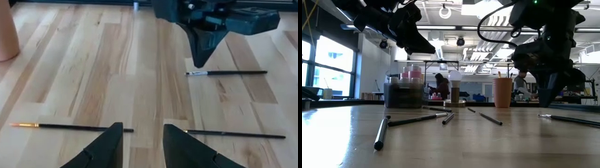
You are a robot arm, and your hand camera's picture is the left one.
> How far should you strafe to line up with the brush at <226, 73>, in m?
Right by 0.163 meters
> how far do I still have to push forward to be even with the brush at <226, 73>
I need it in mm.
Roughly 274 millimeters
